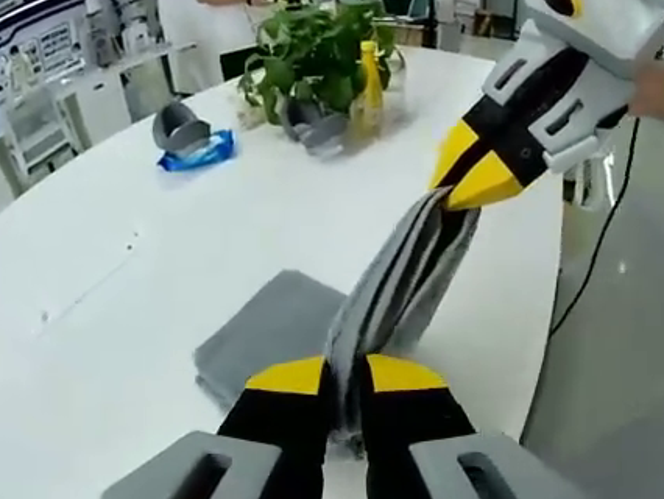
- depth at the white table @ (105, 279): 42.5 cm.
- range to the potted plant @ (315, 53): 58.1 cm.
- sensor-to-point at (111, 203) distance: 57.2 cm.
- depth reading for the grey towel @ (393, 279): 14.1 cm.
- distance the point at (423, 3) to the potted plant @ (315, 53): 142.3 cm.
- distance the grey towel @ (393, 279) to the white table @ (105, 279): 47.5 cm.
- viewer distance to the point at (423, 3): 144.4 cm.
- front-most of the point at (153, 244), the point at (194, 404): The point at (194, 404).
